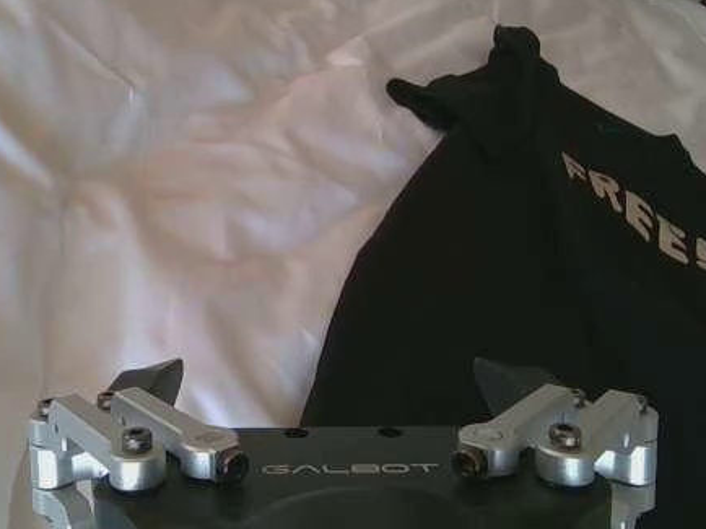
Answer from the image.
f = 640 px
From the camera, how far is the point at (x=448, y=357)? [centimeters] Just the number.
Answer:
37.1
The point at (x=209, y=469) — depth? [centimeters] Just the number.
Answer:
12.7
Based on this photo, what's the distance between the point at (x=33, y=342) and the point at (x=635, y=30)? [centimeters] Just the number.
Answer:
126.1
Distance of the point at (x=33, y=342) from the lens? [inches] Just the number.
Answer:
10.4
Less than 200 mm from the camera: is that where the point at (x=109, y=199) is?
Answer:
nope
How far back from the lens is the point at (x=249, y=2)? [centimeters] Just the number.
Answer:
56.4
